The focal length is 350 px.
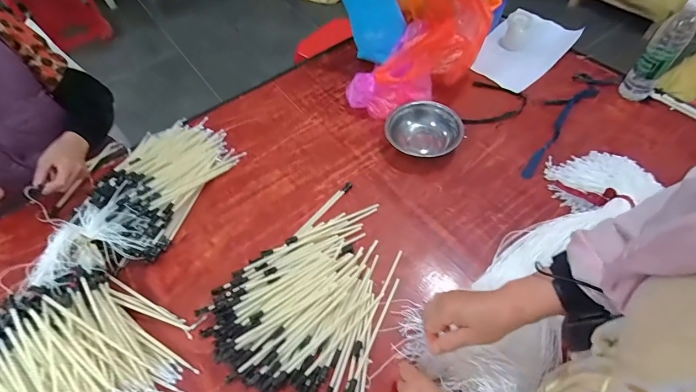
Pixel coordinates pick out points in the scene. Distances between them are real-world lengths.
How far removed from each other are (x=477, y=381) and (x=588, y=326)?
0.572ft

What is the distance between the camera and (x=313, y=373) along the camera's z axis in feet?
1.746

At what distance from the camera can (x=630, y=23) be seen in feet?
6.576

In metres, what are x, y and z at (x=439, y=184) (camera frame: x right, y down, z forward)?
(0.190, -0.025, 0.725)

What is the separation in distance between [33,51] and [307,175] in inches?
25.88

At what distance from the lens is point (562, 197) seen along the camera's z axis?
26.63 inches

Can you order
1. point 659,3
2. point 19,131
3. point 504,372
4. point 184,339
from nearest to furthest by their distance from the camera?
1. point 504,372
2. point 184,339
3. point 19,131
4. point 659,3

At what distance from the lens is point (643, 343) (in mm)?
248

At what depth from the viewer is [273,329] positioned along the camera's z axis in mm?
552

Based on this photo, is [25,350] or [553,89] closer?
[25,350]

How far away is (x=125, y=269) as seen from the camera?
0.664 m

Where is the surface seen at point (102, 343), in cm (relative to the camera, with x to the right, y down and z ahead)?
(-38.2, 22.9, 54.1)

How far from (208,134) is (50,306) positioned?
0.457 meters

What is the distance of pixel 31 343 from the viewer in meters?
0.529

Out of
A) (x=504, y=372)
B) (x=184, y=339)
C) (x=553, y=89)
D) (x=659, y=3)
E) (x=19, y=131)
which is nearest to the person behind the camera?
(x=504, y=372)

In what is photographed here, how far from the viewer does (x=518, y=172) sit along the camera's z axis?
0.723 m

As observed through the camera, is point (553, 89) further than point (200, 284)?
Yes

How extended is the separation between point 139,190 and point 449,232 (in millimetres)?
607

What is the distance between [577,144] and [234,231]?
2.446 ft

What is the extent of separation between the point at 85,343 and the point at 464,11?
3.149 feet

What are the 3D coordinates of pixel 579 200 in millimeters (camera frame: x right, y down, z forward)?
(438, 8, 656)

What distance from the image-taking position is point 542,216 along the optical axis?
66.5 cm

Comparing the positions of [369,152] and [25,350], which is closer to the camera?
[25,350]
